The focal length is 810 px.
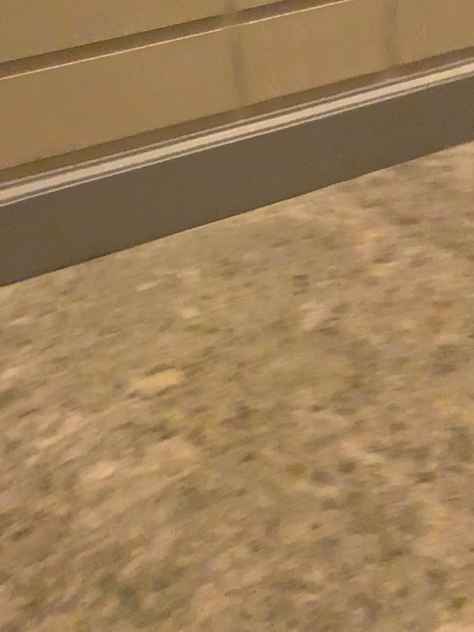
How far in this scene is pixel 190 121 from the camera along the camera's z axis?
8.92 ft

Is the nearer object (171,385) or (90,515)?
(90,515)

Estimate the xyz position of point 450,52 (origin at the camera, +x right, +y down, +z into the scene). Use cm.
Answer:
(79, -97, 304)

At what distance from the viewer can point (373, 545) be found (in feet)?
4.59

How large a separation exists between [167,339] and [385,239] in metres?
0.79

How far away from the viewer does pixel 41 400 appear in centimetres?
193

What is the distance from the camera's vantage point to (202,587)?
53.7 inches

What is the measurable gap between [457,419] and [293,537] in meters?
0.46

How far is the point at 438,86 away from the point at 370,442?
1.84 metres

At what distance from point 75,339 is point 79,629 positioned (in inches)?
39.1

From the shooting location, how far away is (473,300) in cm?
209

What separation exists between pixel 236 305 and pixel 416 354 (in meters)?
0.54

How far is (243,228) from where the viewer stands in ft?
8.90

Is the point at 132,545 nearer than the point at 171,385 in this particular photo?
Yes

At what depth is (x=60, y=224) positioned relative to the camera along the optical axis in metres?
2.60

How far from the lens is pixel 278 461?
1.63 metres

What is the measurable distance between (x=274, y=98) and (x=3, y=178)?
38.1 inches

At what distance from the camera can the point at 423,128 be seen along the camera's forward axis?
10.0 ft

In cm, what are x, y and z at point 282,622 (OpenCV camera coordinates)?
(7, 48, 128)

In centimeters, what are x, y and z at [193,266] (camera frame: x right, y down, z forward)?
(-13, -15, 249)
